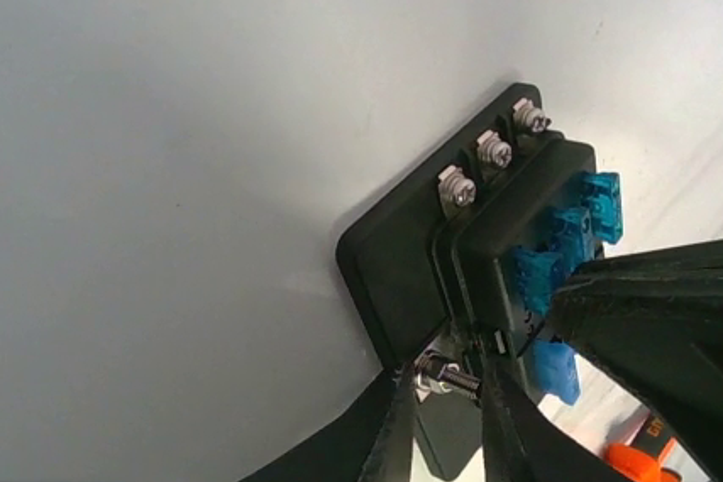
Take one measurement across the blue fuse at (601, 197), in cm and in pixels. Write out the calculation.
True span ≈ 1.7 cm
Endpoints: (599, 173), (606, 240)
Apparent span = √((606 - 599)² + (240 - 173)²) = 67 px
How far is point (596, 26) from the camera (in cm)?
18.0
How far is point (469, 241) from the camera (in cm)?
13.6
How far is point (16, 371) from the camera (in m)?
0.086
